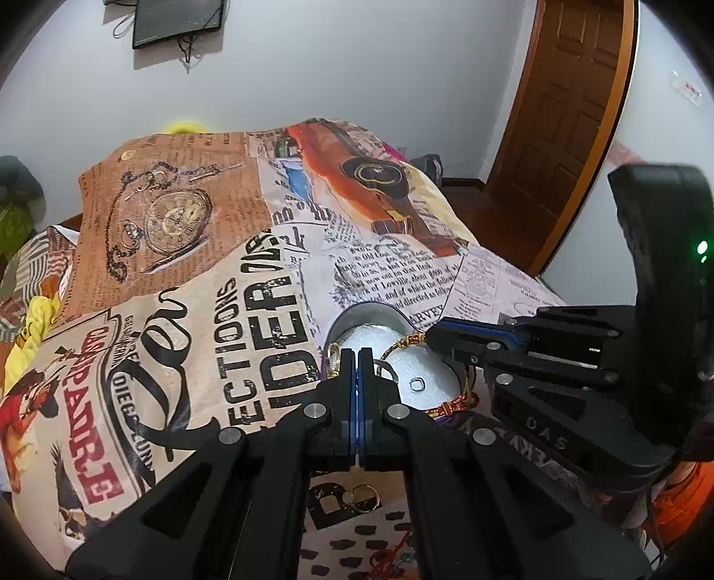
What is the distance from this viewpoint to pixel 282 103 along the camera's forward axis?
104.0 centimetres

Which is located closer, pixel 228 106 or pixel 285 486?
pixel 285 486

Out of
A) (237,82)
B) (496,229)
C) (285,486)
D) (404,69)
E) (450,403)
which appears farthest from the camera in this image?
(496,229)

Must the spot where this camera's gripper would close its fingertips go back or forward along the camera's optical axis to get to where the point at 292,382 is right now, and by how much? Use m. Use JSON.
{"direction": "forward", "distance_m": 0.043}

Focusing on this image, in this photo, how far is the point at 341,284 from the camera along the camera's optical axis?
23.7 centimetres

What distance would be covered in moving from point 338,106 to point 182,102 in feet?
2.513

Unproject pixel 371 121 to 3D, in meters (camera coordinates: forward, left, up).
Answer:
(1.302, -0.074, 0.903)

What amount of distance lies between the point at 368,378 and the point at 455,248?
9.82 inches

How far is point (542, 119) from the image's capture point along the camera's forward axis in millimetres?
1244

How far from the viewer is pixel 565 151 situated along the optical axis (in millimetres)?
1192

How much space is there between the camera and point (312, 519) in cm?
10.7

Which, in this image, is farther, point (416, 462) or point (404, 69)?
point (404, 69)

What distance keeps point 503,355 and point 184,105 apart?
136.3 centimetres

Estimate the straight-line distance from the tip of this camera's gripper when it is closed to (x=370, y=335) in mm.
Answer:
58

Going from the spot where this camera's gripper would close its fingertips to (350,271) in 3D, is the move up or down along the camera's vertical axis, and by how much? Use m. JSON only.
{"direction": "up", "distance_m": 0.049}

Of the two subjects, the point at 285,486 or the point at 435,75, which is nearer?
the point at 285,486

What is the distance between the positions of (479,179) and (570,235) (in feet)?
4.117

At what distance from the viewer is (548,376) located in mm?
84

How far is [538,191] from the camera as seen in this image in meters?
1.482

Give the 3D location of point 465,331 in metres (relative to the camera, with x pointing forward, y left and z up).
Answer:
(0.136, -0.057, -0.023)

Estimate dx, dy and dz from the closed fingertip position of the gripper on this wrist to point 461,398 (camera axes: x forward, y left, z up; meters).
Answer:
(0.012, -0.061, -0.030)

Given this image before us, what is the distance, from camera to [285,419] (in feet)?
0.242

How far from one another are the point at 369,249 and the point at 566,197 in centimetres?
174.1

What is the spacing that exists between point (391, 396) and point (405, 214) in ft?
1.573

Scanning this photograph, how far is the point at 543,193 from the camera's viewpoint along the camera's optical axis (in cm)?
145.5

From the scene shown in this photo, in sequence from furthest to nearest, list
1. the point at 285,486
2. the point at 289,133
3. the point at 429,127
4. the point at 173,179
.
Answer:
1. the point at 429,127
2. the point at 289,133
3. the point at 173,179
4. the point at 285,486

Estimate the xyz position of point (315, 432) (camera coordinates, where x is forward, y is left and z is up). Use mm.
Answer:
(72, 12, -43)
